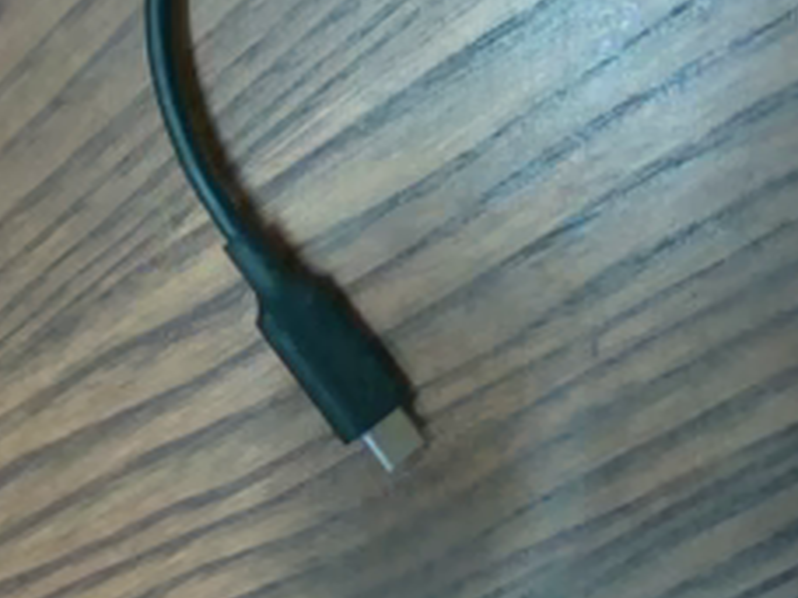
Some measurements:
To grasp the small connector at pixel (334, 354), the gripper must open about 1.3 cm.
